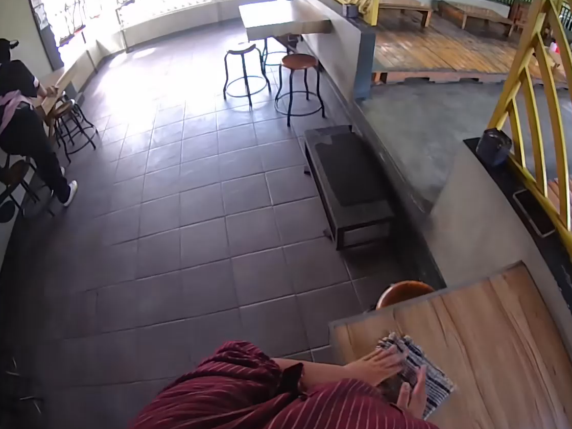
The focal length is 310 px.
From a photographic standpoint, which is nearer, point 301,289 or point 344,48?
point 301,289

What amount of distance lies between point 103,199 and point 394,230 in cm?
212.0

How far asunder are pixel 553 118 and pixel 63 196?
3.07m

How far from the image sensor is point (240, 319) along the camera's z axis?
1.49 meters

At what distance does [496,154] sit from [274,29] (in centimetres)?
183.5

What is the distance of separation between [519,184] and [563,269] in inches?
12.90

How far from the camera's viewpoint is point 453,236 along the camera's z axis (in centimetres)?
113.6

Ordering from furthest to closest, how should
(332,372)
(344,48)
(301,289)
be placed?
(344,48) → (301,289) → (332,372)

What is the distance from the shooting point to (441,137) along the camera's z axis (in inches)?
66.79

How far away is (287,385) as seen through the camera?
11.69 inches

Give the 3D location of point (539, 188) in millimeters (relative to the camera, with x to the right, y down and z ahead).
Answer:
(808, -102, 765)

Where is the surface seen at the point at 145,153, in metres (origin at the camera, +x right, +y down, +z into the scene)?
(-1.209, -0.530, 2.460)

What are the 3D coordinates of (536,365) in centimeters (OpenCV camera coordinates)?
(64.4, 38.6, 54.8)

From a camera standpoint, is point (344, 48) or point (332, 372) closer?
point (332, 372)

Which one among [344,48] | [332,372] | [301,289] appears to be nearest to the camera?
[332,372]

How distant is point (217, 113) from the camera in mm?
2751

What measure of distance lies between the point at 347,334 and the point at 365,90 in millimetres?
1749

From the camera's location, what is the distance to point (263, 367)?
1.143 feet

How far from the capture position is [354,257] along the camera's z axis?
5.587ft

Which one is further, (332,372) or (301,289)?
(301,289)

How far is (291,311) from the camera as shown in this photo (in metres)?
1.50

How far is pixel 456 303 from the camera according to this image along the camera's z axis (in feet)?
2.25

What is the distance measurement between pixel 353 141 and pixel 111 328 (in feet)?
6.01
